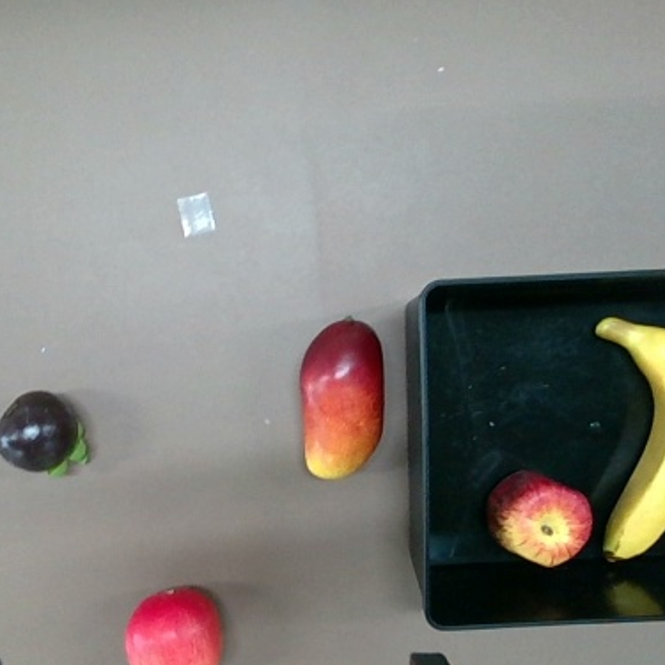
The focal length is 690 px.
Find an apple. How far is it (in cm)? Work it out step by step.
Pixel: (538, 518)
Edges: (520, 556), (555, 481)
Apparent size = √((555 − 520)² + (556 − 481)²) = 83 px
Actual size ≈ 6.3 cm
Depth = focal length × actual size / apparent size = 690 × 6.3 / 83 = 52.4 cm
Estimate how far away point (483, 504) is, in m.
0.57
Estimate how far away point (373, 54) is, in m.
0.52
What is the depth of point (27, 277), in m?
0.55
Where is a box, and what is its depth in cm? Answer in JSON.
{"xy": [518, 387], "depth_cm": 55.2}
